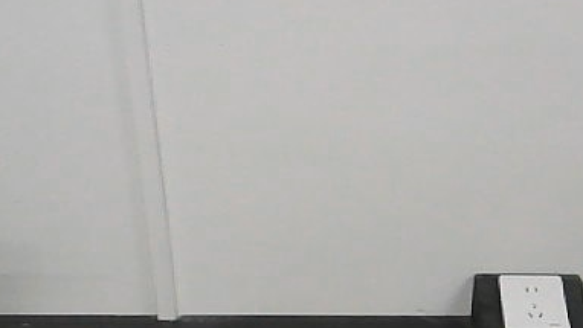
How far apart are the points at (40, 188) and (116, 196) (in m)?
0.107
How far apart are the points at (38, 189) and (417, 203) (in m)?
0.513
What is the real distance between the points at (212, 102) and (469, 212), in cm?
36.5
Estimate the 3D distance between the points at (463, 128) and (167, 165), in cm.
38.8
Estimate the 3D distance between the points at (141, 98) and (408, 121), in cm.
33.8
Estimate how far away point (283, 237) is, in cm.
103.5
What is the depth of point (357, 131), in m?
0.968
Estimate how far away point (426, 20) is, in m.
0.910
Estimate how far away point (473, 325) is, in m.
1.031
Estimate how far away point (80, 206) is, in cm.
101.8
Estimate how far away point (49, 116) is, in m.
0.972
